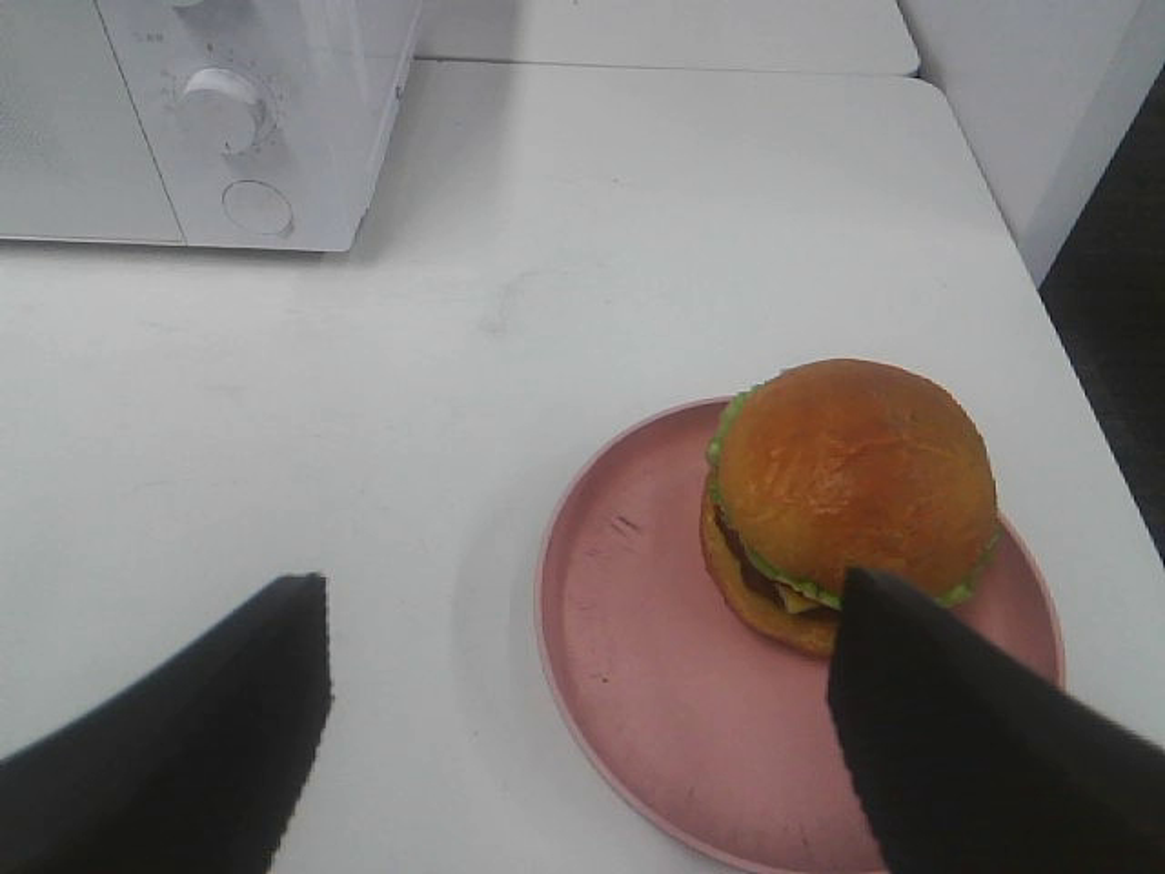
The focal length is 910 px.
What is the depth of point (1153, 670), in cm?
36.6
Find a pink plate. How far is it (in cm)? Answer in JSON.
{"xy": [638, 638], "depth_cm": 36.5}
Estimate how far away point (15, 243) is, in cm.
52.0
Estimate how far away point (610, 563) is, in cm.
38.8
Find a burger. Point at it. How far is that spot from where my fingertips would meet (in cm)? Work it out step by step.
Where the fingertips would meet: at (584, 640), depth ≈ 12.0 cm
Burger: at (854, 497), depth ≈ 30.9 cm
Forward = object depth - fingertip depth = 30.9 - 12.0 = 18.9 cm
Right of the fingertips ≈ 9.2 cm
Down from the fingertips ≈ 0.1 cm
Straight-line distance = √(forward² + right² + down²) = √(18.9² + 9.2² + 0.1²) = 21.0 cm
